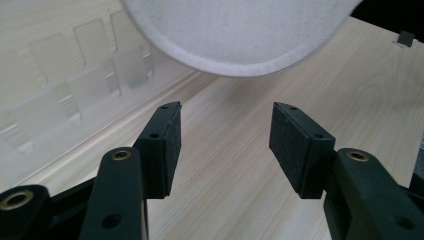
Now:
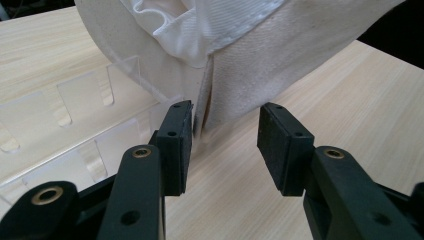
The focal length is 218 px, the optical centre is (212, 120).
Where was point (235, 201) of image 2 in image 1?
[198, 137]
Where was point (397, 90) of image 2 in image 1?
[346, 43]
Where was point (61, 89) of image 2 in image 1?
[33, 49]
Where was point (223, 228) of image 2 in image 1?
[188, 157]
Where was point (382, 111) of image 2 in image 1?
[331, 61]
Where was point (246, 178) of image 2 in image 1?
[208, 120]
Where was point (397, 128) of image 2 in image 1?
[343, 73]
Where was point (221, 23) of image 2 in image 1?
out of view
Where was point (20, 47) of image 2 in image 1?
out of view
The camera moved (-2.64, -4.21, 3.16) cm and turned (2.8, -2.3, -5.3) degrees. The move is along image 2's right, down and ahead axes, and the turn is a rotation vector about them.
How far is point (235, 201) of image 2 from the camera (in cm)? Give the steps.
Match in image 1: (198, 137)
Lens distortion: small
With the camera's turn undone = (198, 137) rotated by (-2.8, 2.3, 5.3) degrees = (205, 147)
Disparity in y = 147 - 201 = -54 px
Pixels from centre = 147 - 120 = 27 px
Depth = (focal length * move down - pixels from centre * move ahead) / disparity = (218 * (-4.21) - 27 * 3.16) / (-54) = (-917.78 - 85.32) / (-54) = -1003.1 / (-54) = 18.6 cm
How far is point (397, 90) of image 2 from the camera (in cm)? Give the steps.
Match in image 1: (346, 43)
Lens distortion: small
With the camera's turn undone = (346, 43) rotated by (-2.8, 2.3, 5.3) degrees = (362, 66)
Disparity in x = 362 - 397 = -35 px
Pixels from centre = 362 - 212 = 150 px
Depth = (focal length * move right - pixels from centre * move ahead) / disparity = (218 * (-2.64) - 150 * 3.16) / (-35) = (-575.52 - 474) / (-35) = -1049.52 / (-35) = 30.0 cm
